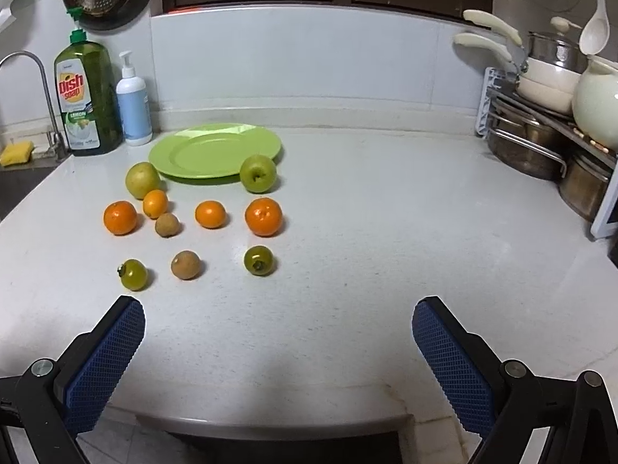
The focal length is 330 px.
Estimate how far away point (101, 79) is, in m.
0.515
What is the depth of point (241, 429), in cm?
18.4
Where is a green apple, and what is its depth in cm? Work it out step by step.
Position in the image: (257, 174)
Opposite edges: (239, 173), (276, 173)
Span in pixels = 276 - 239 = 37 px
Physical span ≈ 4.9 cm
Distance from the camera = focal length × physical span / span in pixels = 330 × 4.9 / 37 = 43.7 cm
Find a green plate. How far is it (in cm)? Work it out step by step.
Position in the image: (213, 150)
Opposite edges: (149, 154), (280, 147)
Span in pixels = √((280 - 149)² + (154 - 147)²) = 131 px
Physical span ≈ 22.0 cm
Distance from the camera = focal length × physical span / span in pixels = 330 × 22.0 / 131 = 55.4 cm
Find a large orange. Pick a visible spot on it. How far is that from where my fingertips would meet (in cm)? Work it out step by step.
Where the fingertips would meet: at (280, 290), depth ≈ 12.9 cm
Large orange: at (263, 215), depth ≈ 34.5 cm
Ahead = object depth - fingertip depth = 34.5 - 12.9 = 21.6 cm
Right of the fingertips ≈ -1.7 cm
Down from the fingertips ≈ -2.1 cm
Straight-line distance = √(ahead² + right² + down²) = √(21.6² + (-1.7)² + (-2.1)²) = 21.8 cm
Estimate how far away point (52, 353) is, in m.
0.215
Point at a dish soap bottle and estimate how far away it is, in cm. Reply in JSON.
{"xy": [83, 66], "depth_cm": 47.7}
